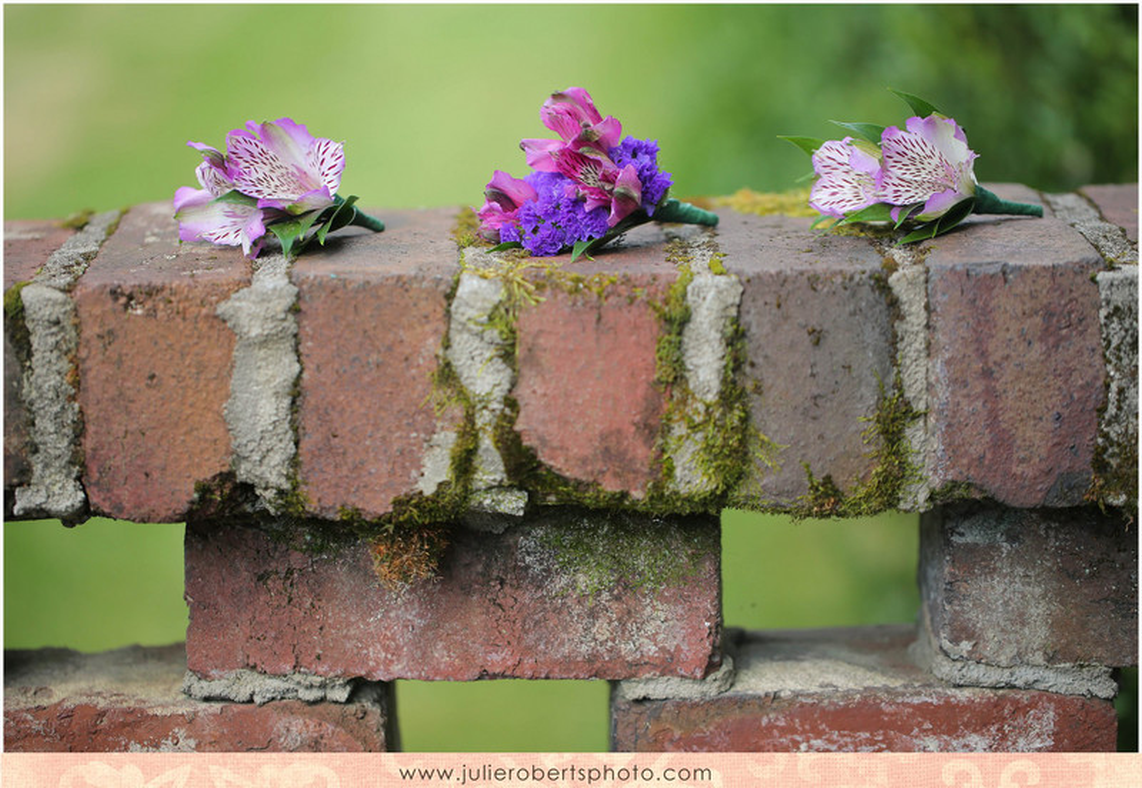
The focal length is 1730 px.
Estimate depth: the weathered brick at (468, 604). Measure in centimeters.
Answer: 66.5 cm.
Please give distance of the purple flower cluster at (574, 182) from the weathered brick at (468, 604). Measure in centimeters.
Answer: 16.6 cm.
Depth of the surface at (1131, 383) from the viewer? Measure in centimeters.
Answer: 60.7 cm.
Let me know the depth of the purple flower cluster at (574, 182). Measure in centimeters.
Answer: 65.5 cm.
